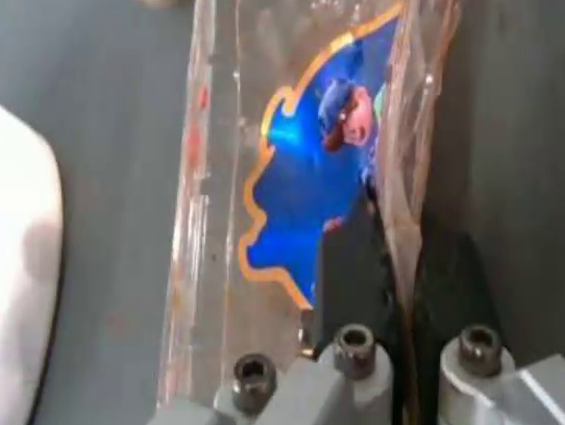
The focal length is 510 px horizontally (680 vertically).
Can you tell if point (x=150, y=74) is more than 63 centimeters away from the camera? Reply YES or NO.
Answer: NO
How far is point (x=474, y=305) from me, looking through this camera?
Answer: Looks like 9.9 centimeters.
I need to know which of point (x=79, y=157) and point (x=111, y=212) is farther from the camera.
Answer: It's point (x=79, y=157).
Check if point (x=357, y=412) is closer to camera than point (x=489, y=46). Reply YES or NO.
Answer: YES
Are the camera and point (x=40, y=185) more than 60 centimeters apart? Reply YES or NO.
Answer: NO
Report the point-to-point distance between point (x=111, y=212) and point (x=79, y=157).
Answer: The distance is about 5.5 centimeters.
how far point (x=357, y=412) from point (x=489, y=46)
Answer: That's roughly 8.7 centimeters.
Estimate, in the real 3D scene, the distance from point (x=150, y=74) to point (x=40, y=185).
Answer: 8.3 centimeters or so.
